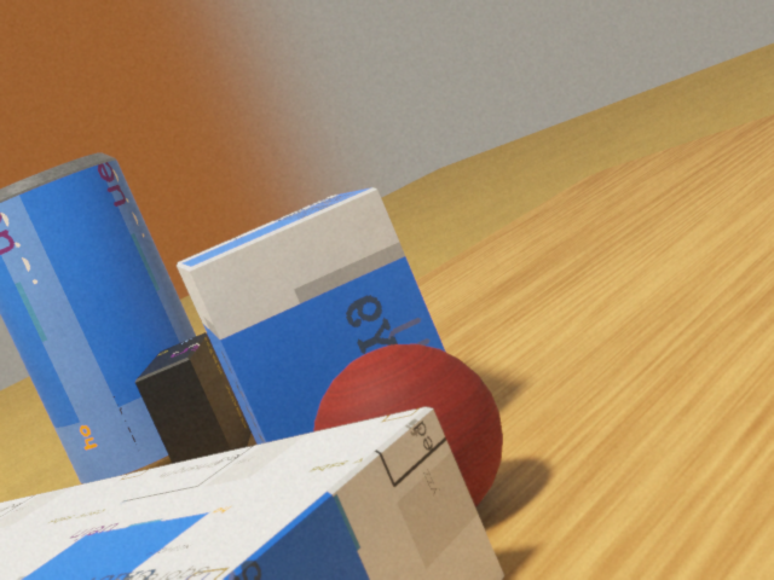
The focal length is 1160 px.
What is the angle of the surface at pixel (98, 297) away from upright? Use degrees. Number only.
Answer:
0
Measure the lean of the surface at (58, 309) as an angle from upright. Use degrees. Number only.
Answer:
0
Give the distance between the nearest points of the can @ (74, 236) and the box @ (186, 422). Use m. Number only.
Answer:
0.005
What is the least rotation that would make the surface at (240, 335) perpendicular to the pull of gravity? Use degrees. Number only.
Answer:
90
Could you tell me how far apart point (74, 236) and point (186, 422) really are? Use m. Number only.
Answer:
0.092
